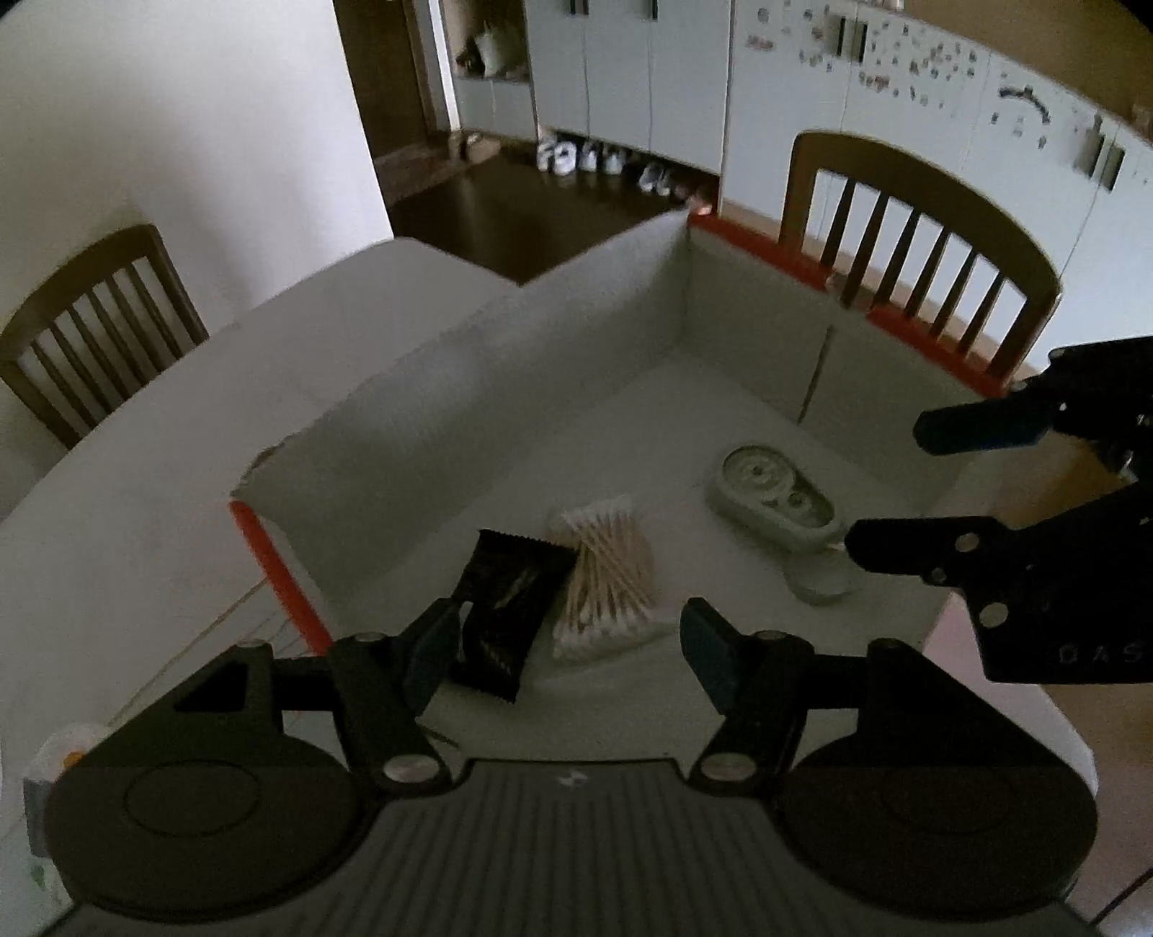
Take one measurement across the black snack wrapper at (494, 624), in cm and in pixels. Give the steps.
Physical size ≈ 7.6 cm
Edges: (468, 687), (531, 538)
Size in pixels = √((531 − 468)² + (687 − 538)²) = 162 px
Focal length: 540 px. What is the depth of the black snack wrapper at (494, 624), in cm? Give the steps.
Distance = focal length × physical size / size in pixels = 540 × 7.6 / 162 = 25.3 cm
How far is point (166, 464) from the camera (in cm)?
33.7
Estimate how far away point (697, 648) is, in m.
0.12
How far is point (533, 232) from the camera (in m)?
1.88
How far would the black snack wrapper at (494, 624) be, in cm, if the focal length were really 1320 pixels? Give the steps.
Distance = focal length × physical size / size in pixels = 1320 × 7.6 / 162 = 61.9 cm
